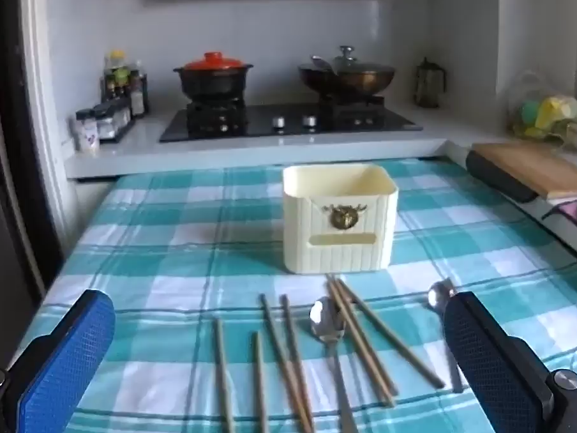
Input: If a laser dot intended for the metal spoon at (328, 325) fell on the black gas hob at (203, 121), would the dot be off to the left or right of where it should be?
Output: left
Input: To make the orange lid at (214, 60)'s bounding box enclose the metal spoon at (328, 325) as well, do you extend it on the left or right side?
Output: right
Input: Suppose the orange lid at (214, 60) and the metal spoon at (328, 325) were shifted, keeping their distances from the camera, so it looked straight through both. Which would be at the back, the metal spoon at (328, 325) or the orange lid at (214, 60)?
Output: the orange lid
